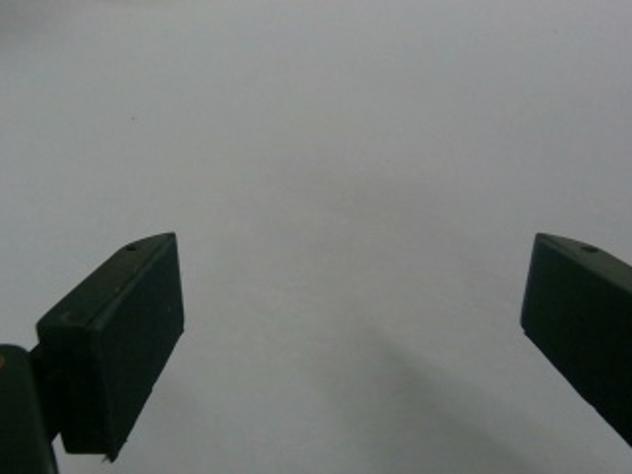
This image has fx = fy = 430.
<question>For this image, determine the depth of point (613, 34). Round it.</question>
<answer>9 inches</answer>
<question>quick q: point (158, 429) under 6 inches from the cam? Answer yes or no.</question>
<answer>Yes</answer>
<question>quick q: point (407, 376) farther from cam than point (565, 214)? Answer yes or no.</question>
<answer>No</answer>
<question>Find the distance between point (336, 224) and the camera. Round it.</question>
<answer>7 inches</answer>
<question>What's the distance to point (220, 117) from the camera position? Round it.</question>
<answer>8 inches</answer>
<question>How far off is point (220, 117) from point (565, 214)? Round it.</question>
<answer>6 inches</answer>
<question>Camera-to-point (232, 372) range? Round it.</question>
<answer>5 inches</answer>
